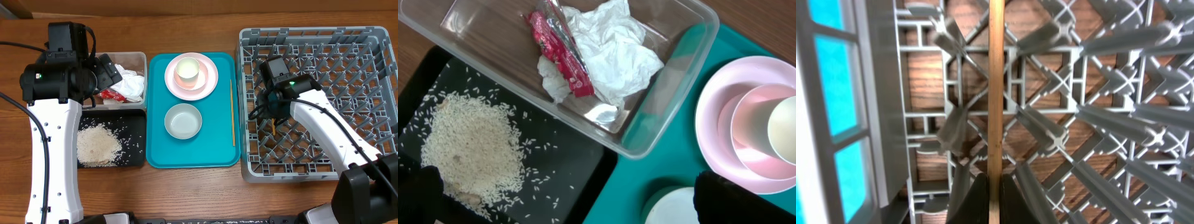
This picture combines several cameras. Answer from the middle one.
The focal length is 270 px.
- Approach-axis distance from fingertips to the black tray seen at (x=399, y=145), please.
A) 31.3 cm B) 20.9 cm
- B) 20.9 cm
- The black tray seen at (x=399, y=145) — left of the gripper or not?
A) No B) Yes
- B) Yes
